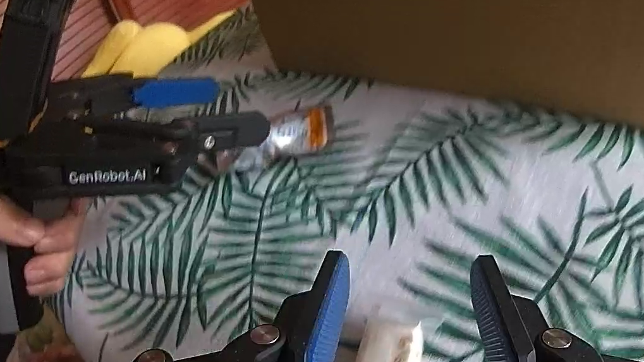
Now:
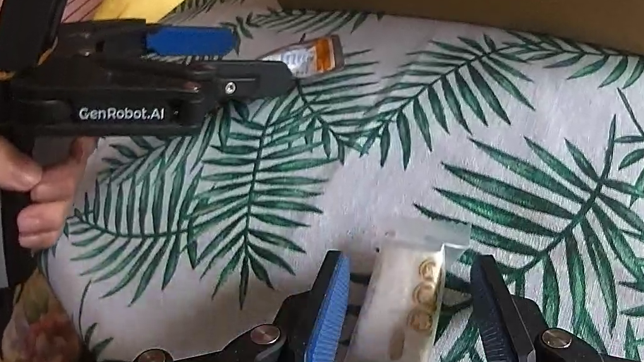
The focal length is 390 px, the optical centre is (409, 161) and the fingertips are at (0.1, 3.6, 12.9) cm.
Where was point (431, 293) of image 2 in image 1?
out of view
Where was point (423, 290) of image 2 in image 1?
[402, 361]
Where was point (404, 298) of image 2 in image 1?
out of view
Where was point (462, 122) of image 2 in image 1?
[442, 199]
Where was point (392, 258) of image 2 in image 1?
[377, 332]
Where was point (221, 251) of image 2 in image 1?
[229, 316]
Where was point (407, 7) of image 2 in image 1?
[396, 76]
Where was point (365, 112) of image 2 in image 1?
[355, 189]
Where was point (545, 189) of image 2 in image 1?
[514, 266]
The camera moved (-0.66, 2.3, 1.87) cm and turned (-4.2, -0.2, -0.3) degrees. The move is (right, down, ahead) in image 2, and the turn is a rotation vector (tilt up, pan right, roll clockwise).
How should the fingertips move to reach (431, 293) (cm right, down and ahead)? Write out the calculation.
Same point in image 1: out of view, so can't triangulate
Estimated depth ≈ 11.1 cm
Right of the camera ≈ 0.7 cm
Down from the camera ≈ 3.9 cm
From the fingertips = (right, down, depth) - fingertips = (0.7, 3.9, 11.1) - (0.1, 3.6, 12.9) = (0.6, 0.3, -1.8) cm
Is that point where the fingertips would close? yes
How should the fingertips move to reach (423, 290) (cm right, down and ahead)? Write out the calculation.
Same point in image 1: (402, 361)
Lens distortion: too large to triangulate
Estimated depth ≈ 11.2 cm
Right of the camera = (x - centre x) × depth / focal length = (423 - 409) × 11.2 / 390 = 0.4 cm
Down from the camera = (y - centre y) × depth / focal length = (290 - 161) × 11.2 / 390 = 3.7 cm
From the fingertips = (right, down, depth) - fingertips = (0.4, 3.7, 11.2) - (0.1, 3.6, 12.9) = (0.3, 0.1, -1.7) cm
Is that point where the fingertips would close? yes
